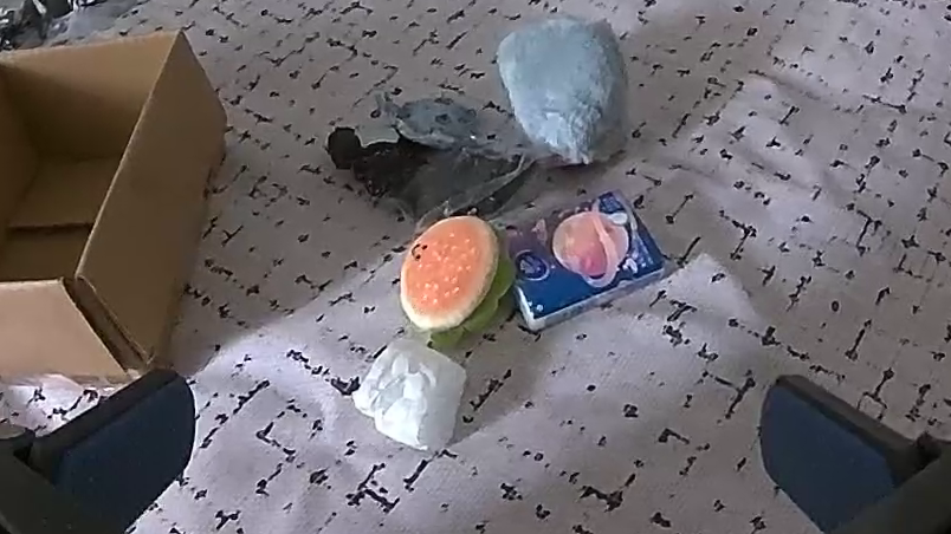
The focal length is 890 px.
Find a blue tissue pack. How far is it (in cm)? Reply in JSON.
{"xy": [583, 254], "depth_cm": 43.1}
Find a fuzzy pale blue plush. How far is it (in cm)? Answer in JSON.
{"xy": [564, 73], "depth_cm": 48.3}
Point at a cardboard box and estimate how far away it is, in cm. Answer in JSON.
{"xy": [45, 238], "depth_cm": 53.0}
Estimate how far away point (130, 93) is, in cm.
54.1
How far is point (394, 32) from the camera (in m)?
0.64
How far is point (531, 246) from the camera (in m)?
0.44
